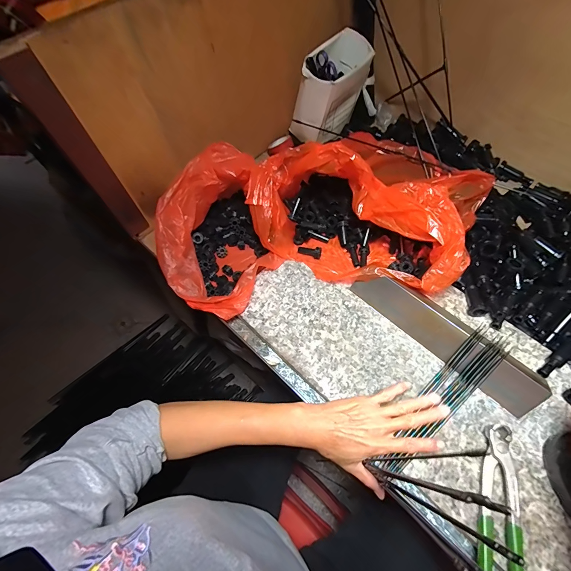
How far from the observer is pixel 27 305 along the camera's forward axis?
148.4 centimetres

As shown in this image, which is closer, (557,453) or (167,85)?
(557,453)

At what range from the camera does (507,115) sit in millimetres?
560

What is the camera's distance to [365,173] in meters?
0.431

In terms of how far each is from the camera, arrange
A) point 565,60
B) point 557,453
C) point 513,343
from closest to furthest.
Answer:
point 557,453 < point 513,343 < point 565,60

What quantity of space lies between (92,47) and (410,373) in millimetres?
552

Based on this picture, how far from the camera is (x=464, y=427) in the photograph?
369mm

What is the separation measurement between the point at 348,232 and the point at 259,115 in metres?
0.316

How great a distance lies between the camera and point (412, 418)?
348 millimetres

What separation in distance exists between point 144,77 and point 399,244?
43.2cm

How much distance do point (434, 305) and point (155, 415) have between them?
0.399m

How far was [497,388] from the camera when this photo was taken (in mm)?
381

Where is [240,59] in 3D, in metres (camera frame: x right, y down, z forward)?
(-0.074, -0.374, 0.526)

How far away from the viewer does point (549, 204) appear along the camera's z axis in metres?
0.548

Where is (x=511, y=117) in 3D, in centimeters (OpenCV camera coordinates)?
(40.7, -30.1, 55.7)

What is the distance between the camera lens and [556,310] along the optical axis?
41.7cm

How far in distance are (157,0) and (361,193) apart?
342 millimetres

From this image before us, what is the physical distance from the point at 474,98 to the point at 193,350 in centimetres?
112.3

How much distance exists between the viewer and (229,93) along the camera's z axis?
549mm

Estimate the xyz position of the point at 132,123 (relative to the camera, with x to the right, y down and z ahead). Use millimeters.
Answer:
(-220, -232, 455)

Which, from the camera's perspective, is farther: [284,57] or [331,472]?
[331,472]

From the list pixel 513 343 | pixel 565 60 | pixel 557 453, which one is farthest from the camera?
pixel 565 60

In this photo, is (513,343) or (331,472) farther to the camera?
(331,472)
